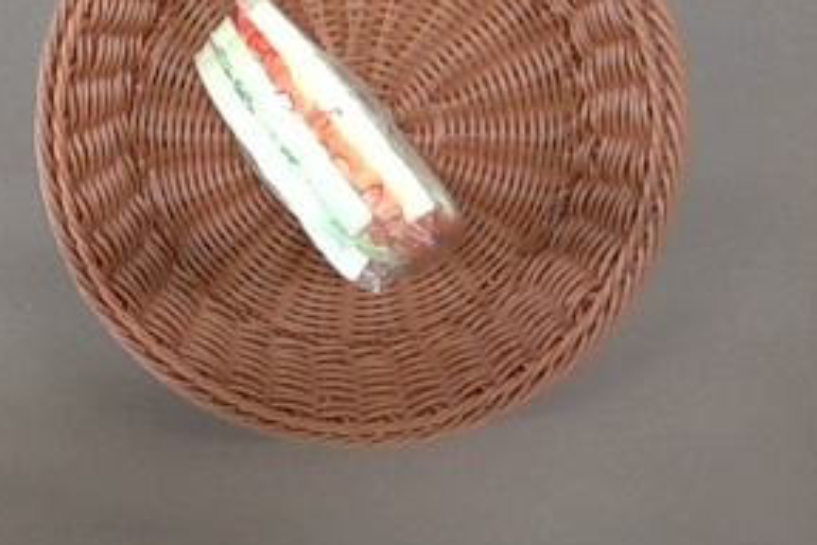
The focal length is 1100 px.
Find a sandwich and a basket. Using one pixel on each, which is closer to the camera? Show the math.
Sandwich: pixel (327, 140), depth ≈ 45.2 cm
Basket: pixel (160, 38), depth ≈ 52.9 cm
Depths: 45.2 < 52.9
Answer: sandwich
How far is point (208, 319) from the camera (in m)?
0.558
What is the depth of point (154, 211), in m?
0.553
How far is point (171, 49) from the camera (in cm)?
53.0
